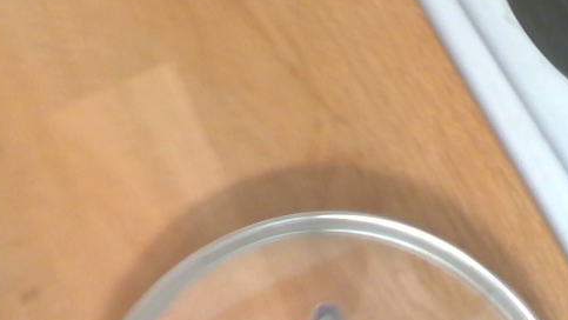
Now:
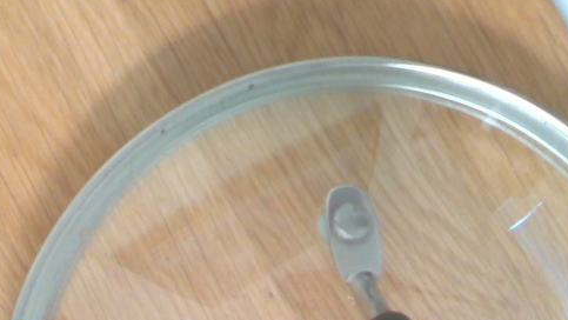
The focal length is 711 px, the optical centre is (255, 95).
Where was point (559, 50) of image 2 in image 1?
[516, 195]
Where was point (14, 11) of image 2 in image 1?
[141, 146]
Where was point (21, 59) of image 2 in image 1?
[142, 178]
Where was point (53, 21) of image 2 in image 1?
[165, 154]
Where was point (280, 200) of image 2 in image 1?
[313, 290]
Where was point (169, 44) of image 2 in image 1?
[242, 174]
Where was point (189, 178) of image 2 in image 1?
[250, 268]
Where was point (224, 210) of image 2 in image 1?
[272, 293]
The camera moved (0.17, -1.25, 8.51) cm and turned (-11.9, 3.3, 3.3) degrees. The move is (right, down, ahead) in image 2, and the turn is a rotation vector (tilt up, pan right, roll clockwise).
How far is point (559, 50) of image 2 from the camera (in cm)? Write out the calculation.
In image 1: (516, 195)
Lens distortion: small
With the camera's turn undone = (516, 195) rotated by (11.9, -3.3, -3.3) degrees = (470, 33)
Parallax in x = 470 - 559 = -89 px
Pixels from centre = 470 - 255 = 215 px
Depth = (focal length * move right - pixels from centre * move ahead) / parallax = (711 * 0.17 - 215 * 8.51) / (-89) = (120.87 - 1829.65) / (-89) = -1708.78 / (-89) = 19.2 cm
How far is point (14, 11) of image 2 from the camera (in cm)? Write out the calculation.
In image 1: (141, 146)
Lens distortion: small
With the camera's turn undone = (141, 146) rotated by (11.9, -3.3, -3.3) degrees = (97, 5)
Parallax in x = 97 - 14 = 83 px
Pixels from centre = 97 - 255 = -158 px
Depth = (focal length * move right - pixels from centre * move ahead) / parallax = (711 * 0.17 - (-158) * 8.51) / 83 = (120.87 - (-1344.58)) / 83 = 1465.45 / 83 = 17.7 cm
